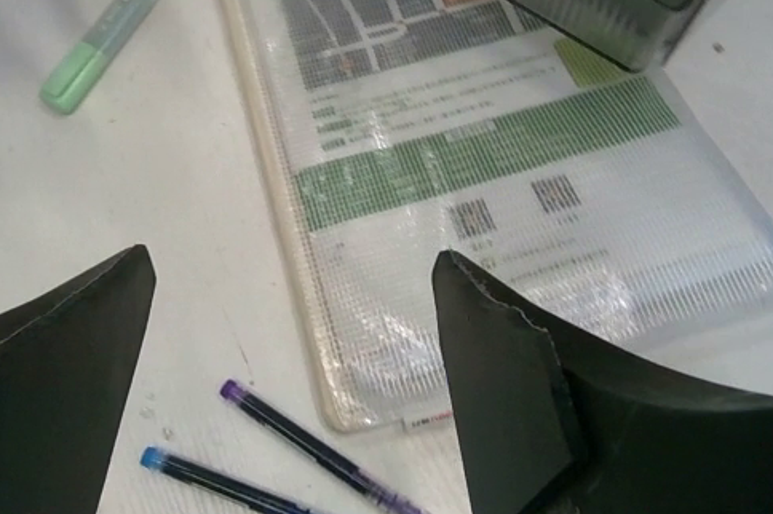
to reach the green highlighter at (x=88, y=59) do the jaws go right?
No.
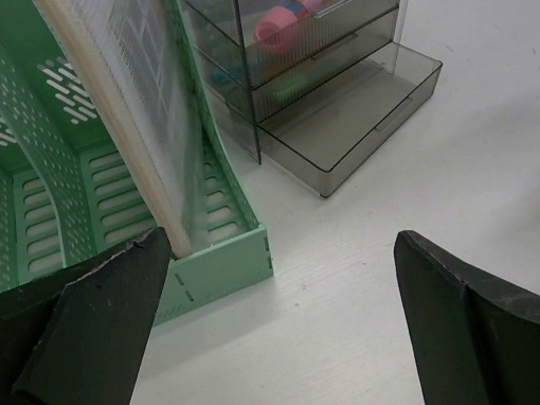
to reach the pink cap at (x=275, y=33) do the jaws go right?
No.
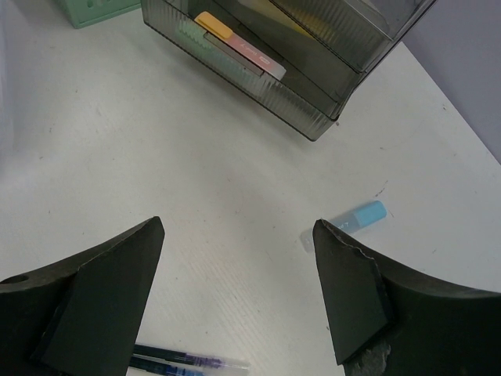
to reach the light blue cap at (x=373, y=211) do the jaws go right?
Yes.
